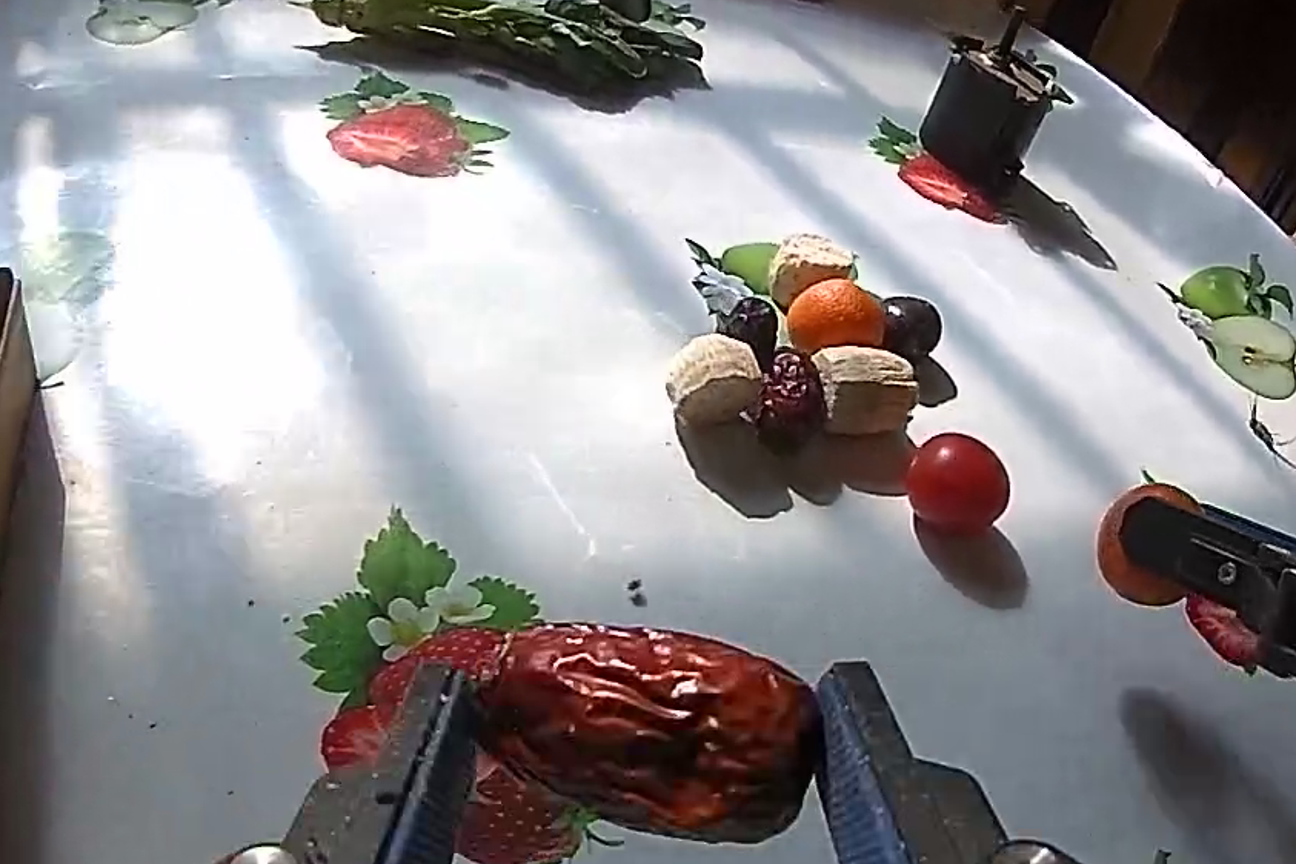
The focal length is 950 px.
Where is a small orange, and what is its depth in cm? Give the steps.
Position in the image: (832, 314)
Edges: (787, 320), (883, 309)
Size in the image = √((883 − 787)² + (320 − 309)²) = 97 px
Physical size ≈ 3.3 cm
Distance = focal length × physical size / size in the image = 950 × 3.3 / 97 = 32.3 cm
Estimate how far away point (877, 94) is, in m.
0.508
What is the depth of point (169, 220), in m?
0.297
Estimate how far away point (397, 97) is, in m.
0.386
